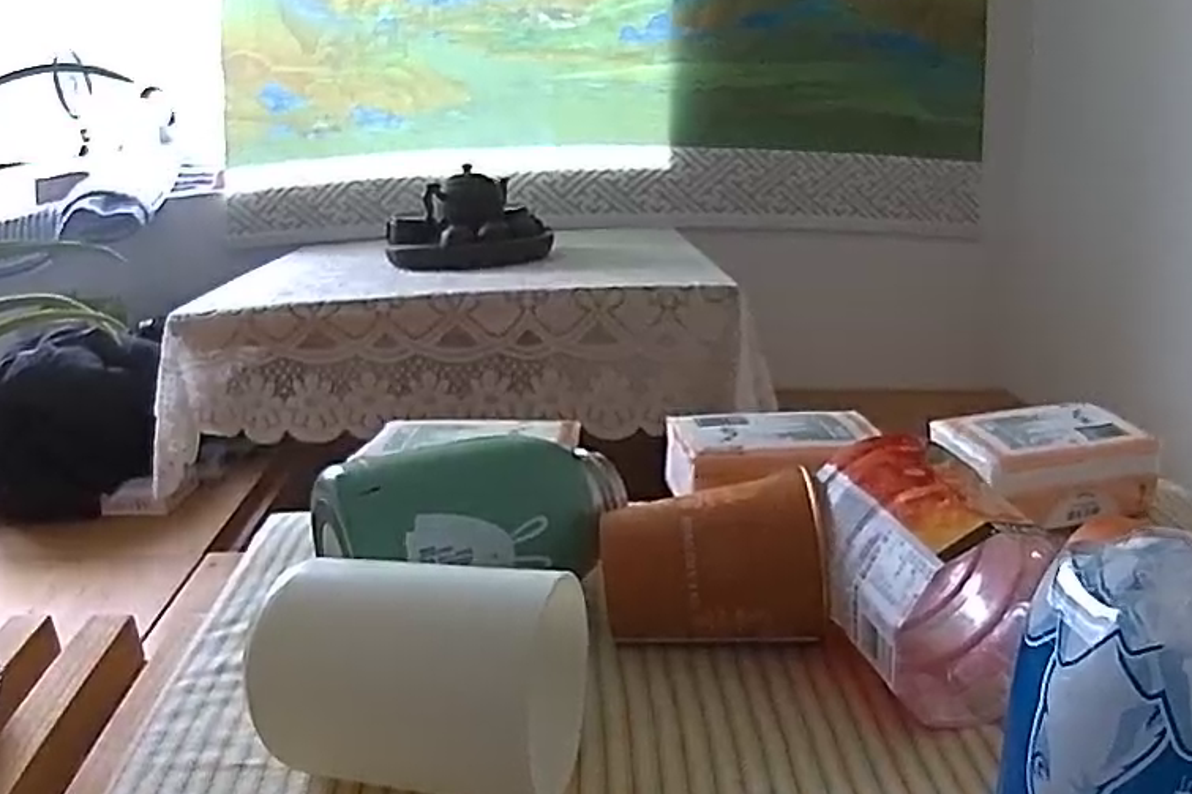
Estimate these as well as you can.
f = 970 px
The teapot, compared to the orange paper cup at 715,553, appears on the left side in the image.
In this photo, the way the orange paper cup at 715,553 must go, left or right, to reach the cream cup at 420,679 is left.
The green cup at 460,518 sits, compared with the orange paper cup at 715,553, to the left in the photo.
Camera depth of the green cup at 460,518 relative to the teapot: closer.
